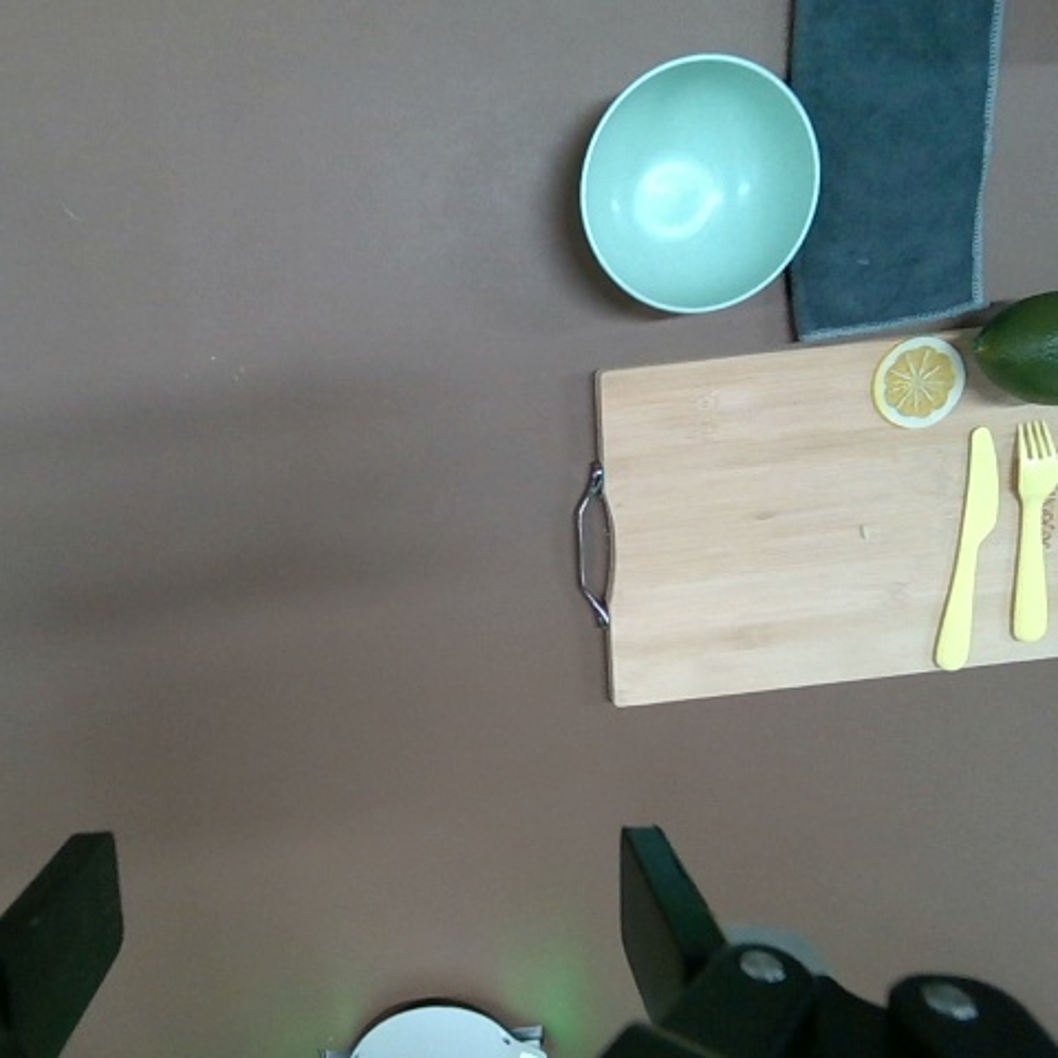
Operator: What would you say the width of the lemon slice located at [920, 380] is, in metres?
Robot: 0.058 m
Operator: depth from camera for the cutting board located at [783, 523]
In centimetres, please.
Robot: 56.7 cm
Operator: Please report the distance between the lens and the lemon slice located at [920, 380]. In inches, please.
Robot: 21.3 in
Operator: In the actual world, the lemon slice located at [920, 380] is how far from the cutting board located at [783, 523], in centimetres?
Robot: 12.2 cm
